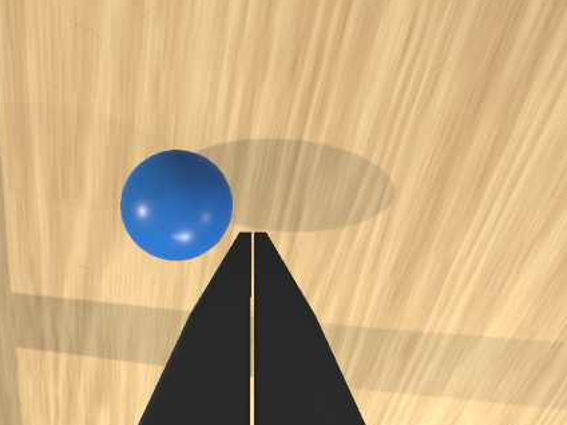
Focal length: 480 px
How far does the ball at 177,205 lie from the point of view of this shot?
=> Approx. 25.6 cm.
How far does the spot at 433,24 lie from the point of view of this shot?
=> Approx. 27.5 cm.
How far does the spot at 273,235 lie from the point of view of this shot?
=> Approx. 34.3 cm.
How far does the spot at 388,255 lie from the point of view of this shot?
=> Approx. 35.5 cm.
